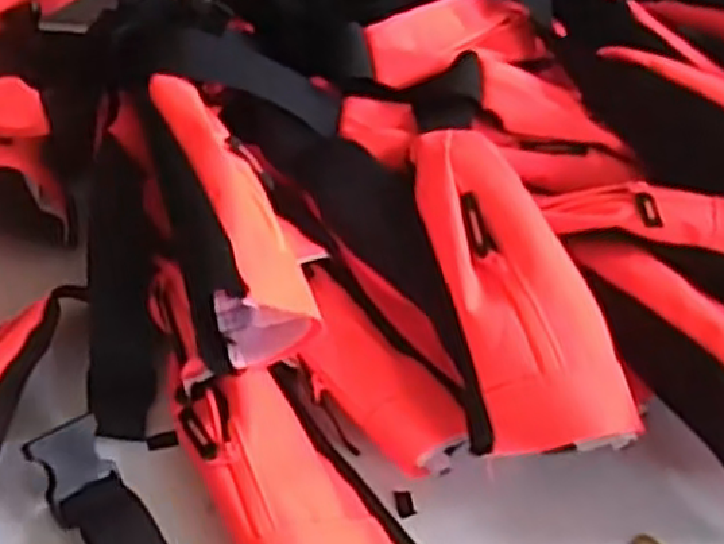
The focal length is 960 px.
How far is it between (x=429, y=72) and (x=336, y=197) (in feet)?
0.359

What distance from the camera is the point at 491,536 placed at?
58.8cm

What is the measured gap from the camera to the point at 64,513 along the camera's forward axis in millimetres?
547

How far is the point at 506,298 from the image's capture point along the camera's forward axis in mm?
595

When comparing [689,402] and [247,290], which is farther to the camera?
[689,402]

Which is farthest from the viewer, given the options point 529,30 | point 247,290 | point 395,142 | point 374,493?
point 529,30

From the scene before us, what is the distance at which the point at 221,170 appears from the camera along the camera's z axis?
558mm

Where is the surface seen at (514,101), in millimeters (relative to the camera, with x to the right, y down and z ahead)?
(103, -118, 682)

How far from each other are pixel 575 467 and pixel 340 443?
0.151m

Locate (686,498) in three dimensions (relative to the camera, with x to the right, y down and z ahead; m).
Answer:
(0.196, 0.138, 0.634)

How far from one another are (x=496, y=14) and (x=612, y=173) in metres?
0.149

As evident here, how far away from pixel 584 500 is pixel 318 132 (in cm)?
28.8

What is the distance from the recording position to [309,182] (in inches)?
26.47

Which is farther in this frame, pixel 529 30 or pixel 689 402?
pixel 529 30

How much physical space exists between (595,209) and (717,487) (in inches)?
7.26

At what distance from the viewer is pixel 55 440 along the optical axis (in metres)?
0.552

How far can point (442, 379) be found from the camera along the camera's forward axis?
0.635m

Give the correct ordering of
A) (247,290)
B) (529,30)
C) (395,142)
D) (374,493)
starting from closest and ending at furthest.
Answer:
(247,290), (374,493), (395,142), (529,30)

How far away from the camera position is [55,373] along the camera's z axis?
2.028 feet

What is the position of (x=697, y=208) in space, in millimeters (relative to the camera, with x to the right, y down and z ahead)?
(209, -41, 644)

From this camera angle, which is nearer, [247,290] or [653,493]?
[247,290]

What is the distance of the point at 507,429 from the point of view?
1.866 feet

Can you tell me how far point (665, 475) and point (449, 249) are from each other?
0.200 meters
